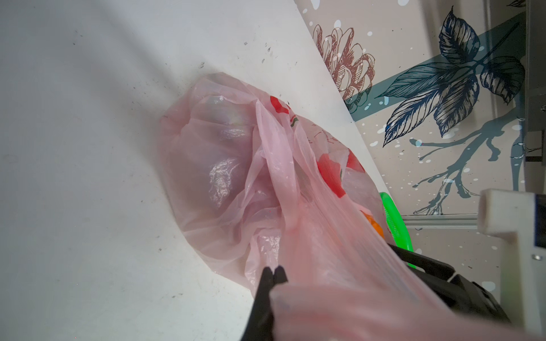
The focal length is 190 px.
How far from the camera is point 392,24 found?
46.2 centimetres

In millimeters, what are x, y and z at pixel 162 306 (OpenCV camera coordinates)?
(-99, 118, 173)

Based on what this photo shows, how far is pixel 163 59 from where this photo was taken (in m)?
0.212

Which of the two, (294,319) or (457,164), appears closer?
(294,319)

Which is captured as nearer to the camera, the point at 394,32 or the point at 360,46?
the point at 394,32

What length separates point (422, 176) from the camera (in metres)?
0.729

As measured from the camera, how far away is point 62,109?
0.148 meters

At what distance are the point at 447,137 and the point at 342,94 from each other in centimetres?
34.9

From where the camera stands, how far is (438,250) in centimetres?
77.2

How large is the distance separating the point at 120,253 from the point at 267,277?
0.145 metres

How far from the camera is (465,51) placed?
452 millimetres

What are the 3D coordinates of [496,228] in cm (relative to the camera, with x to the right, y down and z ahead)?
(16.5, 4.3, 14.1)

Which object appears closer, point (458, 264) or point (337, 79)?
point (337, 79)

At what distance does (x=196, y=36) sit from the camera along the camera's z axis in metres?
0.249

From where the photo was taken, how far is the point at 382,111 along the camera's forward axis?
61.4 cm

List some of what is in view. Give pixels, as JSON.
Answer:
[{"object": "plastic bag", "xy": [225, 165]}]

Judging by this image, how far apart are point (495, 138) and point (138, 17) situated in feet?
2.843

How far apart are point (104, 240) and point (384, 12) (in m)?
0.637
